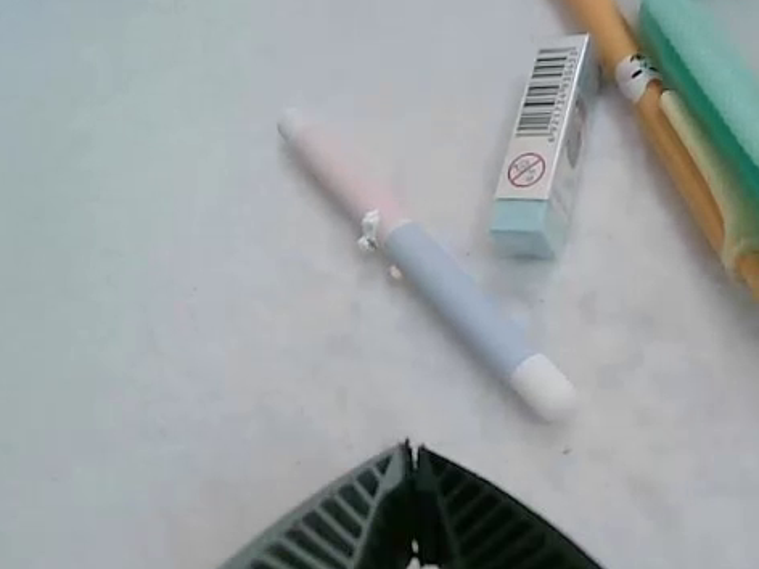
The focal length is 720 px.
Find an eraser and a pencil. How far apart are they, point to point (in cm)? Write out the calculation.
Eraser: at (541, 151), depth ≈ 19.2 cm
Pencil: at (658, 119), depth ≈ 19.0 cm
Offset in the image plane ≈ 3.1 cm
Depth offset = 19.2 - 19.0 = 0.2 cm
Distance = sqrt(offset in the image plane^2 + depth offset^2) = sqrt(3.1^2 + 0.2^2) = 3.1 cm
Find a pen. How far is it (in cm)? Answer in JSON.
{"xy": [426, 270], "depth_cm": 19.5}
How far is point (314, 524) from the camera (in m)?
0.110
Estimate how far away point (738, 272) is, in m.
0.170
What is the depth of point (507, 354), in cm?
17.8
